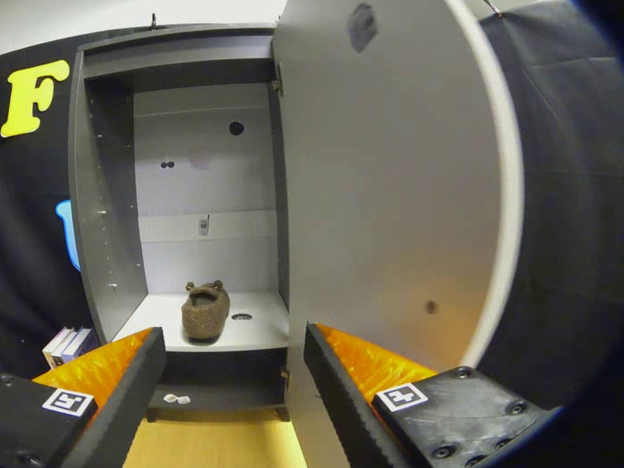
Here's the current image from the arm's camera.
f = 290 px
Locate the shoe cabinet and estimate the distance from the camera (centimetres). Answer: (106, 216), 45 centimeters
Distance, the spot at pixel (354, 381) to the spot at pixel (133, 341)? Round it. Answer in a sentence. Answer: As the crow flies, the spot at pixel (354, 381) to the spot at pixel (133, 341) is 10 centimeters.
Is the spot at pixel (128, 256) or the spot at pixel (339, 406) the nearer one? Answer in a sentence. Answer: Out of the spot at pixel (128, 256) and the spot at pixel (339, 406), closest to the camera is the spot at pixel (339, 406).
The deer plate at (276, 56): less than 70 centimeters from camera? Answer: I can't see the deer plate here.
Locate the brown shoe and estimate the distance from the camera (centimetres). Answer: (205, 311), 46 centimeters
